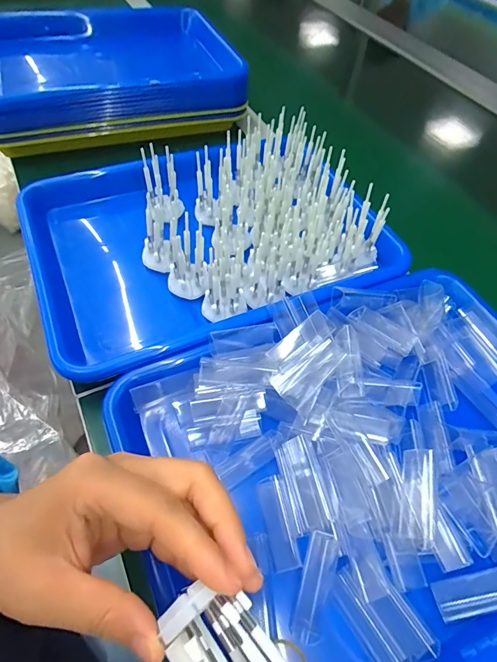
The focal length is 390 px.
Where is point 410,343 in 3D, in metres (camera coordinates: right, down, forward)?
(0.135, 0.011, 0.325)

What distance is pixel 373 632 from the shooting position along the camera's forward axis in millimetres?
229

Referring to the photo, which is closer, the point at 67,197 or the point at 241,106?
the point at 67,197

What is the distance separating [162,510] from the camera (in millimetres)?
164

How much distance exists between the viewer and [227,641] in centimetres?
17.3

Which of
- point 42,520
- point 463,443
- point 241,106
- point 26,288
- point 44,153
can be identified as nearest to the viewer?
point 42,520

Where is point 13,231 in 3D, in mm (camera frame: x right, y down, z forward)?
(-668, -285, 1109)

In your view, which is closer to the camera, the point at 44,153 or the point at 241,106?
the point at 44,153

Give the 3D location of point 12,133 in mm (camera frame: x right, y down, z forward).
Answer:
(-246, -206, 405)

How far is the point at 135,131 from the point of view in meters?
0.46

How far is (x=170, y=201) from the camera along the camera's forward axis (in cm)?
40.2

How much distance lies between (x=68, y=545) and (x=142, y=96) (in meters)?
0.44

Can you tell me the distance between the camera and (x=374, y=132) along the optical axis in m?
1.74

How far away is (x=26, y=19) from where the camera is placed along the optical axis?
44.0 cm

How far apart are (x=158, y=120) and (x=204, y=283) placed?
0.24 m

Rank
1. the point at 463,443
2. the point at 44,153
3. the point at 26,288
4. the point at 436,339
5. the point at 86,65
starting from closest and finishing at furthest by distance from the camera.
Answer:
the point at 463,443 < the point at 436,339 < the point at 44,153 < the point at 86,65 < the point at 26,288

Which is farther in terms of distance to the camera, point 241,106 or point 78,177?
point 241,106

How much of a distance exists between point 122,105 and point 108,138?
1.76 inches

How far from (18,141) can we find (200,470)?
41.2cm

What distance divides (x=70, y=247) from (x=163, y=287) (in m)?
0.10

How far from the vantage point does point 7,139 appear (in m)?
0.41

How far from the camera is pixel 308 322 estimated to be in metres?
0.29

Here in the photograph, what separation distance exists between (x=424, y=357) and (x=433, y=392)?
1.15 inches
